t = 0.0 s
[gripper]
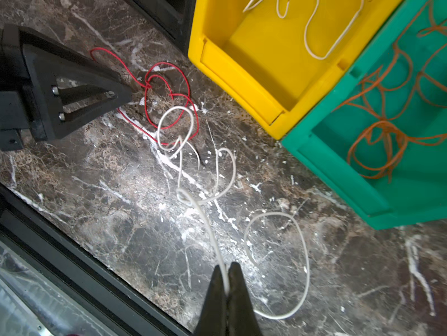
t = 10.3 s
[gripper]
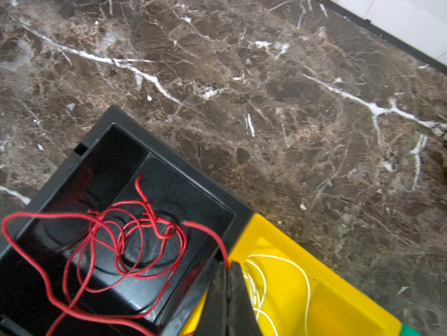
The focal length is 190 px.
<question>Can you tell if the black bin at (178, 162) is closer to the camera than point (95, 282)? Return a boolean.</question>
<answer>True</answer>
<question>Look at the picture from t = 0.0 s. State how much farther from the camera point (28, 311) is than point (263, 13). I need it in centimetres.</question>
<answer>About 4.8 centimeters.</answer>
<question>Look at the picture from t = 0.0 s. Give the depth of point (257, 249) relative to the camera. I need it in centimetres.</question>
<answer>About 22.0 centimeters.</answer>
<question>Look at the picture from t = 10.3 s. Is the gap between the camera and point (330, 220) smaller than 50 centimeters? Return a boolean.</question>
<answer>True</answer>
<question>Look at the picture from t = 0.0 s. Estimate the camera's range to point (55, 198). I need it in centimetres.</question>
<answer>About 24.7 centimeters.</answer>
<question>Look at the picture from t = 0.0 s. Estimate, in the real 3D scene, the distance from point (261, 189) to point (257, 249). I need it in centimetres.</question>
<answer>About 6.7 centimeters.</answer>
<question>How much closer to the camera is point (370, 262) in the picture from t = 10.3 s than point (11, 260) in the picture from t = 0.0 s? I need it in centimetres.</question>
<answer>5.2 centimeters.</answer>
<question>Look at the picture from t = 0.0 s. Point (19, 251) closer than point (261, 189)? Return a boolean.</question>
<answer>False</answer>
